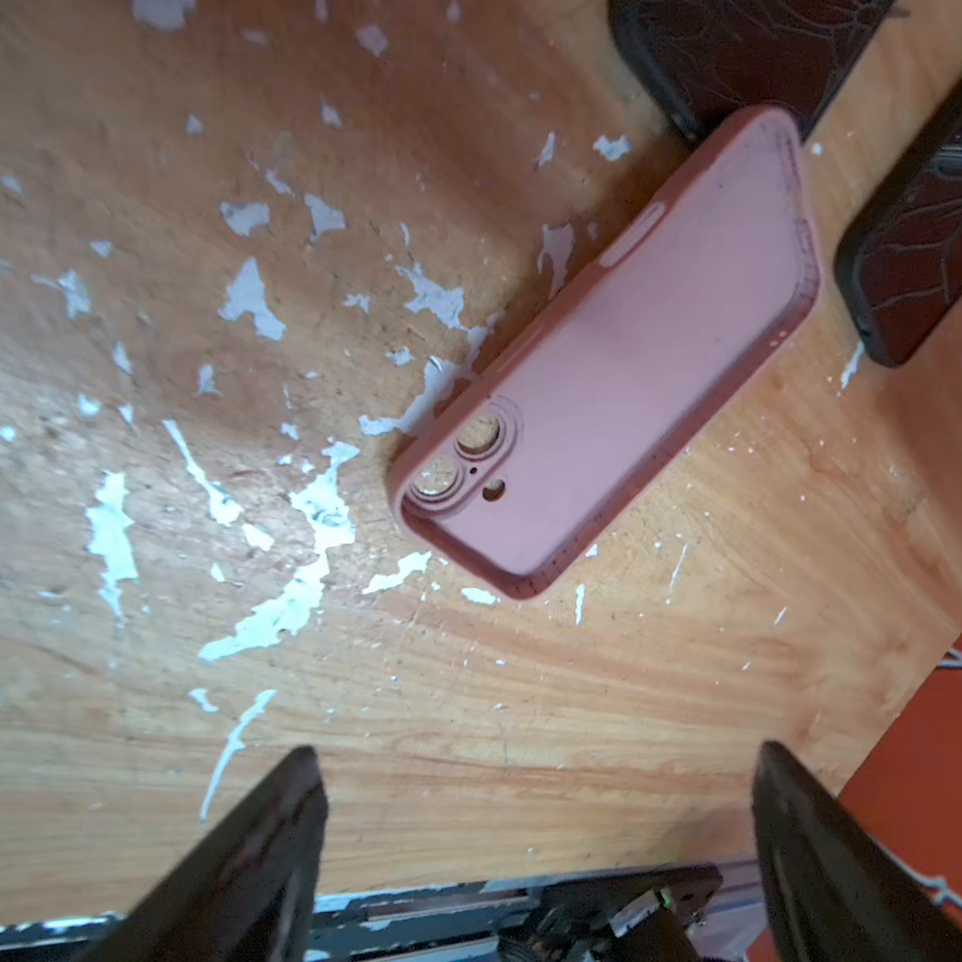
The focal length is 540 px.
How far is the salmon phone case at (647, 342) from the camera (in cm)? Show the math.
Real size ~ 15.9 cm
Opposite edges: (444, 553), (800, 185)
Size in pixels = sqrt((800 - 444)**2 + (553 - 185)**2) = 512 px
Distance = focal length * real size / size in pixels = 540 * 15.9 / 512 = 16.8 cm
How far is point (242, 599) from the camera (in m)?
0.151
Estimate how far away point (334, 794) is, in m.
0.197
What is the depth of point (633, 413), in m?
0.189
